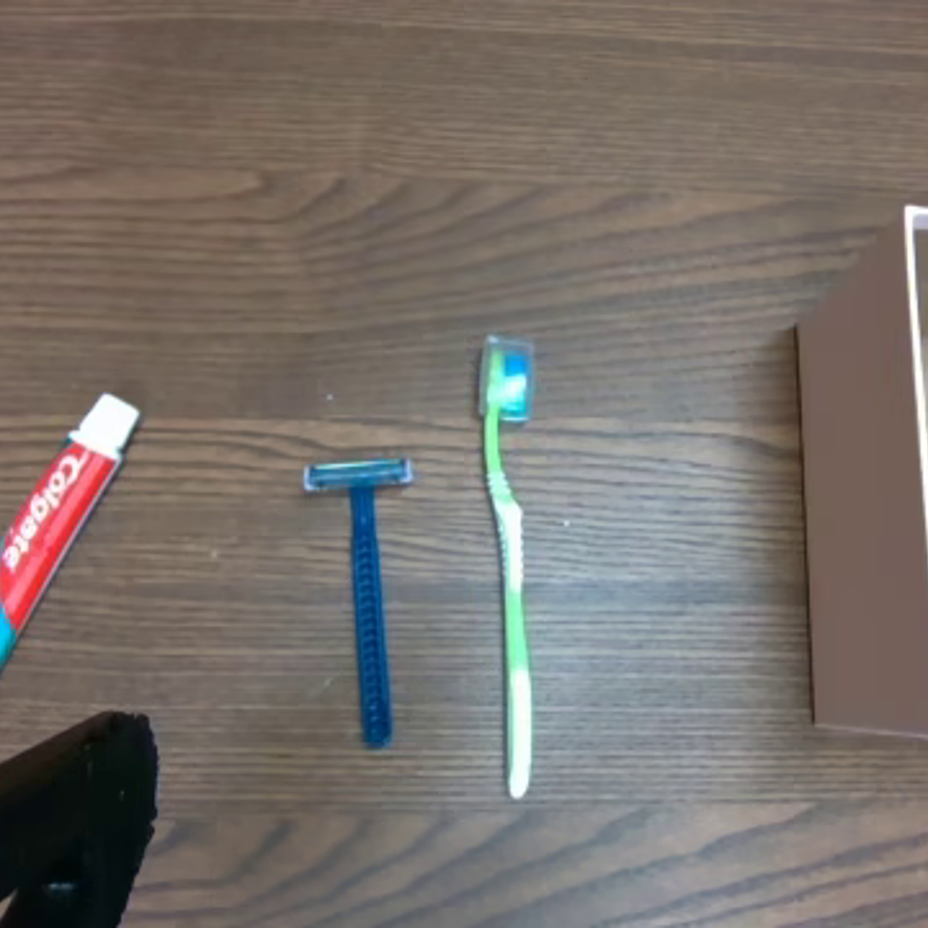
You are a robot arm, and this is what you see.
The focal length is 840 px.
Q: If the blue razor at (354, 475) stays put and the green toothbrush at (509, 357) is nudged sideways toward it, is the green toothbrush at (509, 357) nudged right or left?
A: Left.
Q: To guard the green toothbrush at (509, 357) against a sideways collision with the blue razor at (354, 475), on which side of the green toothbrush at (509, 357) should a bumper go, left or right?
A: Left.
